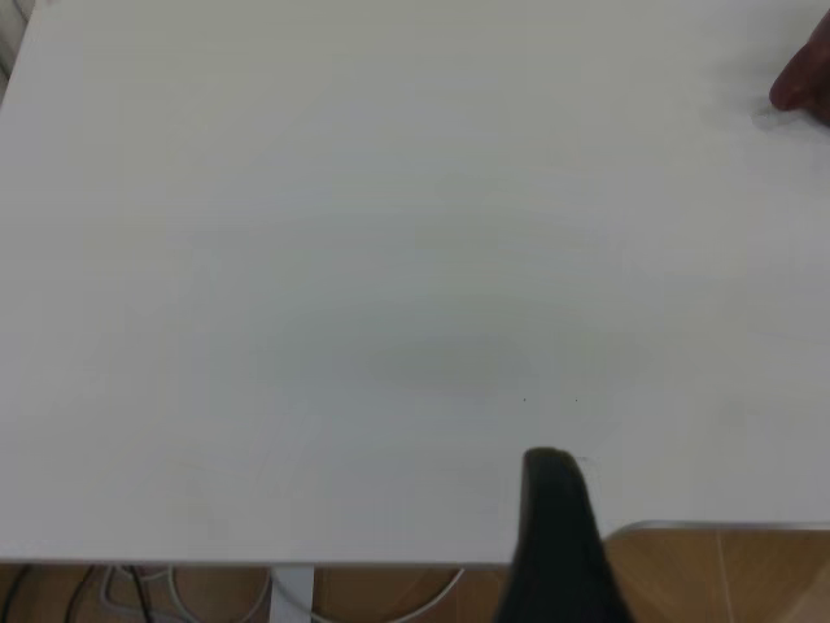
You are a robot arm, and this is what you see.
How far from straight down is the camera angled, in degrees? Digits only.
27
